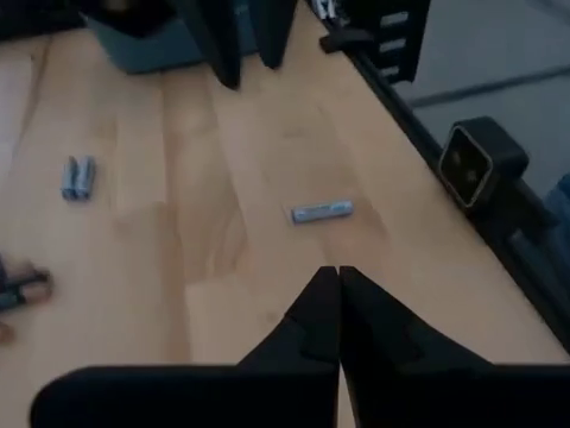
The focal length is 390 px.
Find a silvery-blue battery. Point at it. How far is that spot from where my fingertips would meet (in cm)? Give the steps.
Where the fingertips would meet: at (335, 285), depth ≈ 11.0 cm
Silvery-blue battery: at (337, 208), depth ≈ 27.7 cm
Forward = object depth - fingertip depth = 27.7 - 11.0 = 16.7 cm
Right of the fingertips ≈ 1.7 cm
Down from the fingertips ≈ -2.5 cm
Distance = √(forward² + right² + down²) = √(16.7² + 1.7² + (-2.5)²) = 17.0 cm
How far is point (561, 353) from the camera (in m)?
0.205
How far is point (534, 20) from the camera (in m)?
2.084
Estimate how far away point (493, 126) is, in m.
0.242
